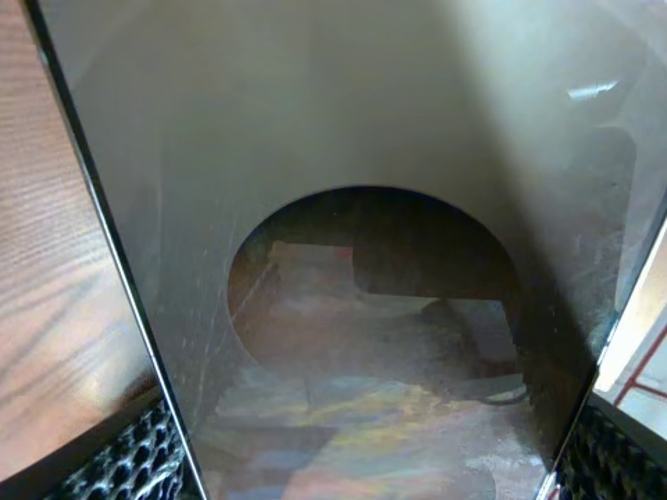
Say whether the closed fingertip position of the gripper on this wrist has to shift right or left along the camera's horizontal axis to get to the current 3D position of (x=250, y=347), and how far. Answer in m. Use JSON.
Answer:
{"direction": "left", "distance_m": 0.023}

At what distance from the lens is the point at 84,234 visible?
322 mm

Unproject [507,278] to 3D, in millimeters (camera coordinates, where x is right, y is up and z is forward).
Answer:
(30, -5, 76)

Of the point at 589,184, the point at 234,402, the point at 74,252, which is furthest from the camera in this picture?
the point at 74,252

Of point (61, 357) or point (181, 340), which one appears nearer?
point (181, 340)

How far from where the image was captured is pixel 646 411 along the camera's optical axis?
318.7 centimetres

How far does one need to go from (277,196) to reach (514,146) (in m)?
0.038

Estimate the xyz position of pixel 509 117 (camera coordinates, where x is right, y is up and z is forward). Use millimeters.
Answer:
(27, 20, 66)

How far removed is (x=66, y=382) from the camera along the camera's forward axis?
367 millimetres

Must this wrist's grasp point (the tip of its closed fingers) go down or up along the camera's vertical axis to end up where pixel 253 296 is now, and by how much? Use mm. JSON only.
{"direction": "up", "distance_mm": 26}

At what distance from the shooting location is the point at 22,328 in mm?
298

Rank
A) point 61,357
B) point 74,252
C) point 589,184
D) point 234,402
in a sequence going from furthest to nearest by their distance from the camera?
point 61,357, point 74,252, point 234,402, point 589,184

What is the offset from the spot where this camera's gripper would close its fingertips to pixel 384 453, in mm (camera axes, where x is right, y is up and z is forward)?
(3, -10, 1)

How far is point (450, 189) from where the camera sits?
0.071 metres

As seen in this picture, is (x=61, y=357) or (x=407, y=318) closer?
(x=407, y=318)

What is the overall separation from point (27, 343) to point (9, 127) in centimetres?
14.7

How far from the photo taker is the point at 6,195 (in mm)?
248

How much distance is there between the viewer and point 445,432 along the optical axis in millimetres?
91

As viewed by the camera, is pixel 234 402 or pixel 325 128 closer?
pixel 325 128

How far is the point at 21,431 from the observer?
1.102 feet

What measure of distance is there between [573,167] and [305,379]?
0.202ft

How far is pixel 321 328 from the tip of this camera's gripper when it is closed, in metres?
0.025

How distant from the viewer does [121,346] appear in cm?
43.9

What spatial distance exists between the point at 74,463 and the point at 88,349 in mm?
361

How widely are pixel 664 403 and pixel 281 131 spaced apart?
161.06 inches

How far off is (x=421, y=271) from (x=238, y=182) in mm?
34

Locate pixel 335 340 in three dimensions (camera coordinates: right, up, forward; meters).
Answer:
(0.001, -0.017, 0.084)
